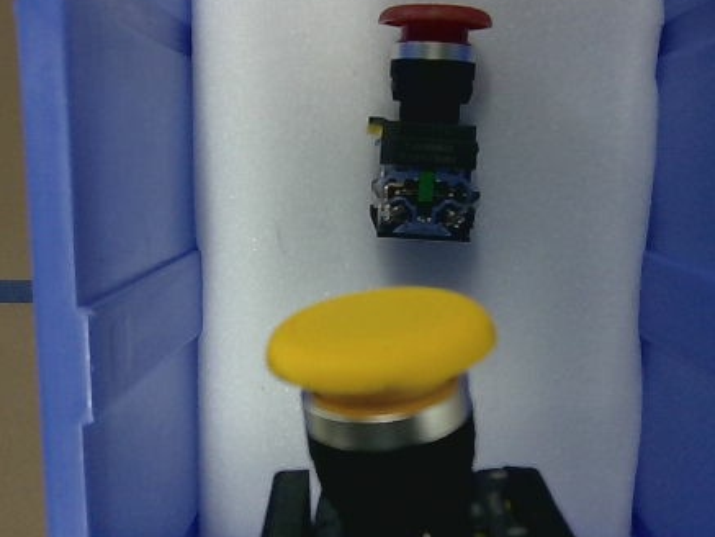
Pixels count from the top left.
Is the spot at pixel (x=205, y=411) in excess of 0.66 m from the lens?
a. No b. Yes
a.
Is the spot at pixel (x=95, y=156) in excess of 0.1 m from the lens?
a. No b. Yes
b.
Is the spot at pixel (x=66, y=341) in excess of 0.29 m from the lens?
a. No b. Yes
a.
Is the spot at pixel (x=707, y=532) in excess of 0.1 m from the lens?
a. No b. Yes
b.
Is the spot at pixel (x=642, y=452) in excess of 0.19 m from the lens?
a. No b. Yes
b.
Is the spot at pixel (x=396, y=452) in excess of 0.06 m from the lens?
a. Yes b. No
a.
